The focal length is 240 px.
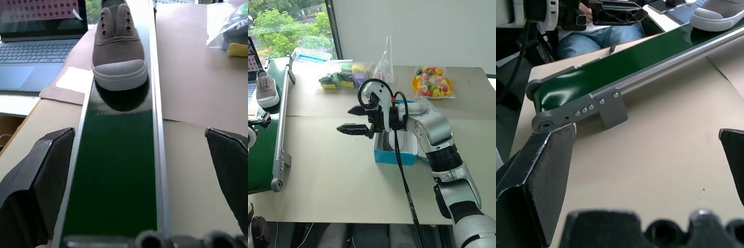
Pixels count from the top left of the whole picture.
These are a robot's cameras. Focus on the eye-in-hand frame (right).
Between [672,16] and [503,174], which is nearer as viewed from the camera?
[503,174]

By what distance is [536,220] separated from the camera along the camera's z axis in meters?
0.063

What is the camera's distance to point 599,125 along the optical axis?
36.2 cm

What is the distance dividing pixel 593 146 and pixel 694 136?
0.137 m

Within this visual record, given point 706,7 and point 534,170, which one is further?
point 706,7

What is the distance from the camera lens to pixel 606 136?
0.341 metres

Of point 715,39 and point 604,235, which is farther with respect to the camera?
point 715,39

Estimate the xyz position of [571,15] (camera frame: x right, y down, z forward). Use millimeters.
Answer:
(-59, -132, 290)

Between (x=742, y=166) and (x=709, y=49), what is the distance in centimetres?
33.4

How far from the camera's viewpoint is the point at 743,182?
84 mm

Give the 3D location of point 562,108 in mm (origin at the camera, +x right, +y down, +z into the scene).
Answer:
(-72, -19, 306)

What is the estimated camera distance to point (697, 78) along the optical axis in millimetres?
406

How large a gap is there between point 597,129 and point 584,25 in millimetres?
145

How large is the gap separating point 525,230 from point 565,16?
0.906 ft

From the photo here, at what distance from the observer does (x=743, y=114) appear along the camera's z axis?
1.086ft

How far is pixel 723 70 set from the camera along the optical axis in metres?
0.409

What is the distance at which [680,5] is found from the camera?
842mm
